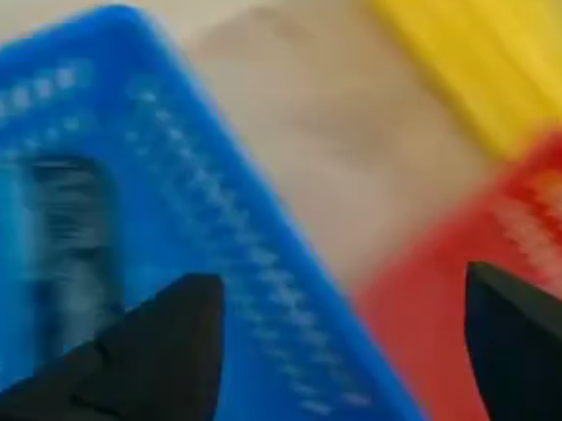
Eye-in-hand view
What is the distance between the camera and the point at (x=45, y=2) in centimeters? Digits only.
23.4

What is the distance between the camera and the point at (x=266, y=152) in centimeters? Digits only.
24.2

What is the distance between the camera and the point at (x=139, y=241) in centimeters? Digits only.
21.0

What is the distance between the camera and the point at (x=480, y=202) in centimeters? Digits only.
21.4

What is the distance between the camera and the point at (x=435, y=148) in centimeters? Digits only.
26.6

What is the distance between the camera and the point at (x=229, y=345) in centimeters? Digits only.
21.3

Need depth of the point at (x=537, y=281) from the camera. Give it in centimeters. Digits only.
25.6

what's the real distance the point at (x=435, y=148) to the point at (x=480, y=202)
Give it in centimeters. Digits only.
5.7

